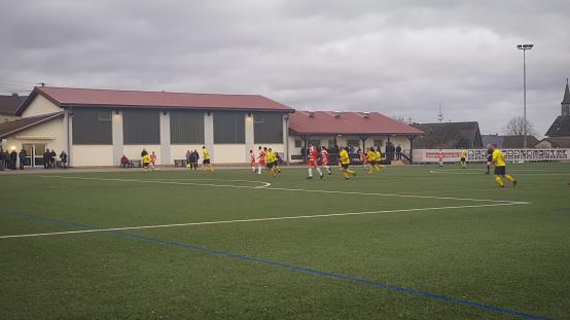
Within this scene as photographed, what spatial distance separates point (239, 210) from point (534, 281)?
368 inches

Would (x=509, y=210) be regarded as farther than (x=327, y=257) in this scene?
Yes

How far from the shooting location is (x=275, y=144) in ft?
216

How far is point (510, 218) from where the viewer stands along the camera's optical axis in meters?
12.8

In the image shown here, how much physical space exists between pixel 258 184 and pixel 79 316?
21.8 metres

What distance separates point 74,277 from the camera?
7180 mm

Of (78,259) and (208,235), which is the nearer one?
(78,259)

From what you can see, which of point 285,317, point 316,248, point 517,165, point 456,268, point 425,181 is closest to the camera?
point 285,317

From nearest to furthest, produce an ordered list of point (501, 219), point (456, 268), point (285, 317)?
point (285, 317)
point (456, 268)
point (501, 219)

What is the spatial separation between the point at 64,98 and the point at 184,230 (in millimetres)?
49779

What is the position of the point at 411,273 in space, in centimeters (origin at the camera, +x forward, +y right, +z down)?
(726, 152, 137)

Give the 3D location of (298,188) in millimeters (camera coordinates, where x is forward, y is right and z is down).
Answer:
(23921, 553, 1144)

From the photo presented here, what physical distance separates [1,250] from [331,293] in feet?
18.2

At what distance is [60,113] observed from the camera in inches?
2160

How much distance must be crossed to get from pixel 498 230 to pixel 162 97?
5582 centimetres

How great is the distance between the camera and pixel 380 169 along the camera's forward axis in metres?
47.8

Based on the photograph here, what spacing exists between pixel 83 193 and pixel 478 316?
1818cm

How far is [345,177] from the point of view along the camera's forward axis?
31.8m

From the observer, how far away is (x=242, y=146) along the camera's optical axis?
211 feet

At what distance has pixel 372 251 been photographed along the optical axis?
8.80 m

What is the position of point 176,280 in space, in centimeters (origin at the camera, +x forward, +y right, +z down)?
(700, -126, 139)

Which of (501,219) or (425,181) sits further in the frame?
(425,181)

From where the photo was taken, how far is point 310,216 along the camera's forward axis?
44.8 feet
